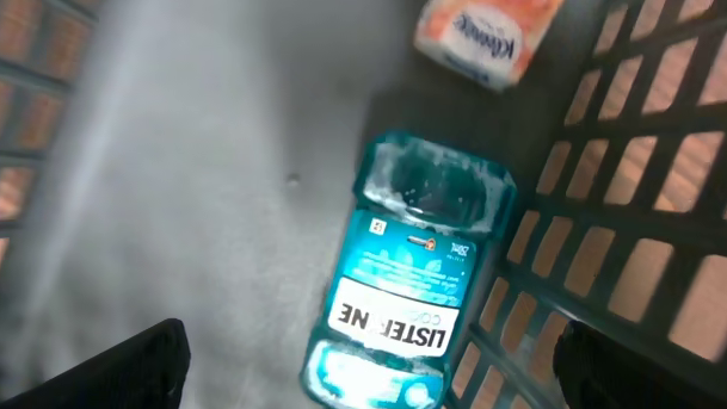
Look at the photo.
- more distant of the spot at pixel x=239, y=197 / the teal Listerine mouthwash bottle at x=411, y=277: spot at pixel x=239, y=197
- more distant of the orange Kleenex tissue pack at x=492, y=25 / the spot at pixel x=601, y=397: orange Kleenex tissue pack at x=492, y=25
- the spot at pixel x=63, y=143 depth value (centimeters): 20.9
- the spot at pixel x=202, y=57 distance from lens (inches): 8.3
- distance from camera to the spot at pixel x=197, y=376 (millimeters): 230
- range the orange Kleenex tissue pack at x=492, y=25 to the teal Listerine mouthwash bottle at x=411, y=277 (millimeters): 128
